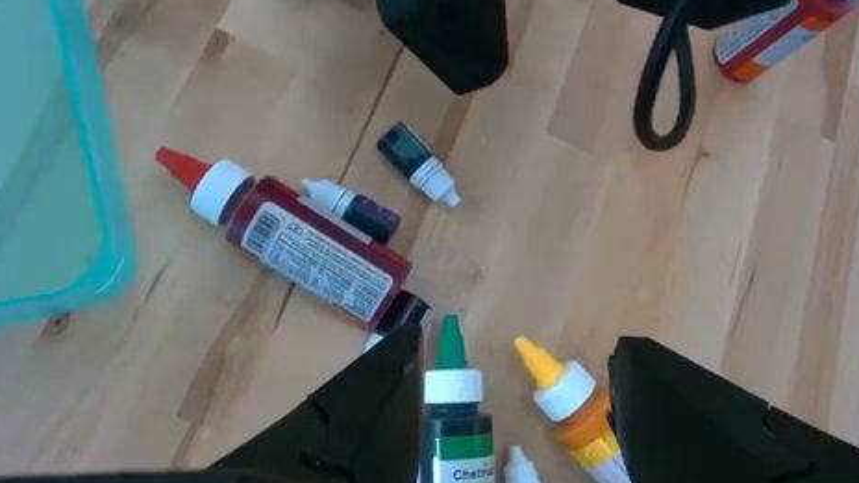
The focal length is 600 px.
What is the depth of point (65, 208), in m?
0.263
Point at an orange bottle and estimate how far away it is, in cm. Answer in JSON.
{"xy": [569, 395], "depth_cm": 27.2}
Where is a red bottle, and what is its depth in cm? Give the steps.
Location: (302, 243)
Endpoints: (158, 153), (393, 297)
Size in the image = sqrt((393 - 158)^2 + (297 - 153)^2) = 276 px
True size: about 12.0 cm
Distance = focal length * true size / size in the image = 600 * 12.0 / 276 = 26.1 cm
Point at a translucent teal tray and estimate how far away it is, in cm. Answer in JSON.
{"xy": [2, 232], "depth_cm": 25.5}
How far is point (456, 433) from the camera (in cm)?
25.1
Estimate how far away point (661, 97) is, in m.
0.352
